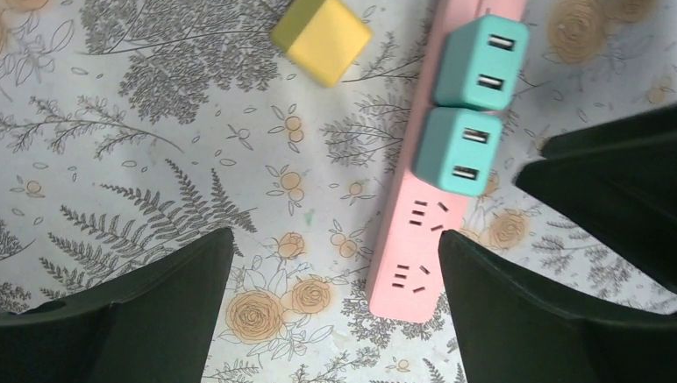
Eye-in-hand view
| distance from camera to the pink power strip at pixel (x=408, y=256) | 0.23 metres |
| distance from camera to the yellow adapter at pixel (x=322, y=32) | 0.20 metres |
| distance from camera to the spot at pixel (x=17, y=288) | 0.24 metres |
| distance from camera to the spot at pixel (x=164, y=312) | 0.09 metres |
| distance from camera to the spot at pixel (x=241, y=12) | 0.22 metres |
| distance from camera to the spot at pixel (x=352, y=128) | 0.24 metres |
